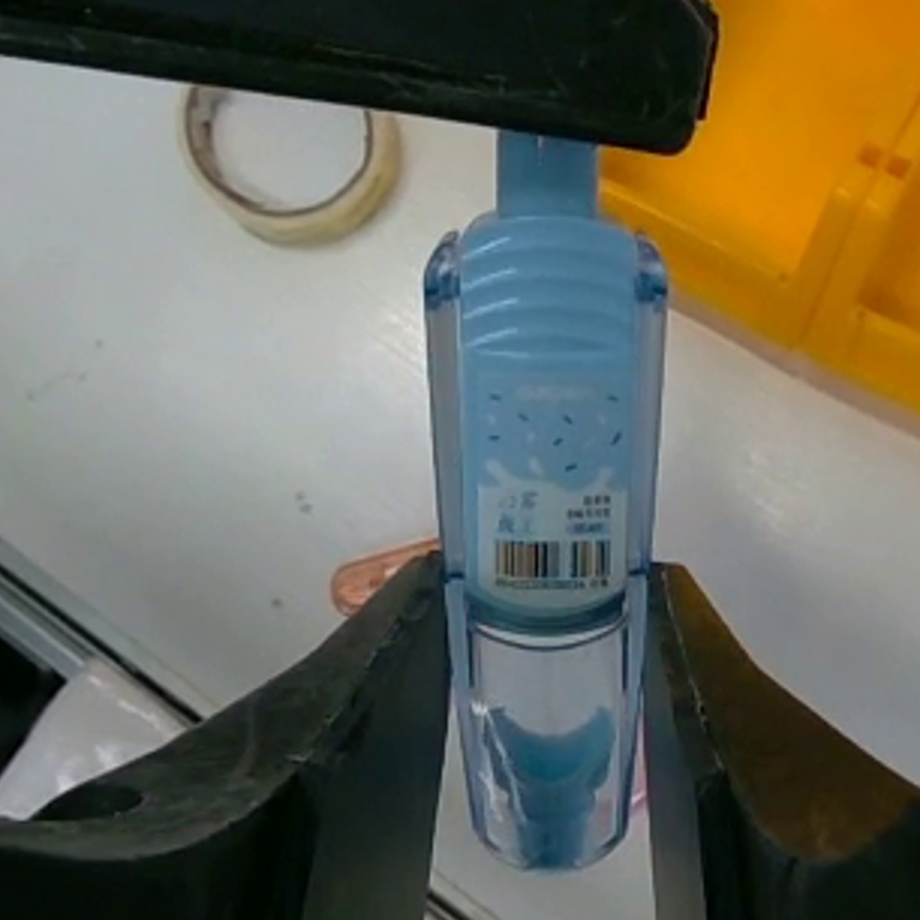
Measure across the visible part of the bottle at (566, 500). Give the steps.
Physical span ~ 2.5 cm
Edges: (440, 500), (653, 500)
Span in pixels = 653 - 440 = 213 px
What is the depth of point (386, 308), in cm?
47.6
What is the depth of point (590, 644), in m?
0.137
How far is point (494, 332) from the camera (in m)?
0.125
